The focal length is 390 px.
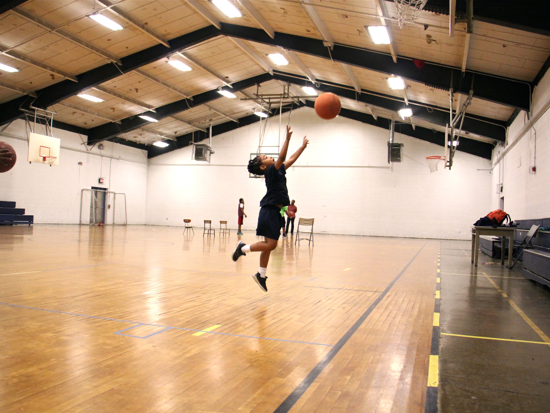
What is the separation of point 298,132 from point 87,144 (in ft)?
39.4

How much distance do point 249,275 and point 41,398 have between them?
4123mm

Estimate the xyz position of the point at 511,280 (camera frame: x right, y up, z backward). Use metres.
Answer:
(3.81, -1.19, -6.26)

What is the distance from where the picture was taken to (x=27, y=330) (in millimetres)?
2776

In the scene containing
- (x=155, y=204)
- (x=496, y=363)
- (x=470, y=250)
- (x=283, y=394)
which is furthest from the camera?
(x=155, y=204)

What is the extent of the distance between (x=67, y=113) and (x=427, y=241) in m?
18.6

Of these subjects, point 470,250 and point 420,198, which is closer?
point 470,250

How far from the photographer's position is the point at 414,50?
10.6 m

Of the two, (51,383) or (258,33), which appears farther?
(258,33)

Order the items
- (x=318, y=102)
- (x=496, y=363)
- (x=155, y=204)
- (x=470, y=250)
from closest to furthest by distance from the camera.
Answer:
(x=496, y=363)
(x=318, y=102)
(x=470, y=250)
(x=155, y=204)

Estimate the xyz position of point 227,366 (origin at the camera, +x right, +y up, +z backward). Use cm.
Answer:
(-28, -94, -226)

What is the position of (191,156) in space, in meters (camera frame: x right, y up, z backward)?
(-5.38, 3.24, -24.97)

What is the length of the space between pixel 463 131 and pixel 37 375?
61.3 ft

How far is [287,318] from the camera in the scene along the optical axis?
3428mm

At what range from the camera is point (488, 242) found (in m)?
11.2

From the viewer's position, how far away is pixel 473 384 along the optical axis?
215 centimetres

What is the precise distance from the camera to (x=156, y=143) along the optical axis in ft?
81.3

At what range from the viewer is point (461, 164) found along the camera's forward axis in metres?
19.7

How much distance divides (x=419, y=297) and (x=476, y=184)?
1725cm

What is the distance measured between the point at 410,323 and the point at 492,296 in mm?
2064

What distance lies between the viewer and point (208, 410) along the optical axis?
5.67ft

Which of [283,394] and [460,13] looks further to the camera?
[460,13]

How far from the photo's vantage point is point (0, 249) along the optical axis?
7980mm
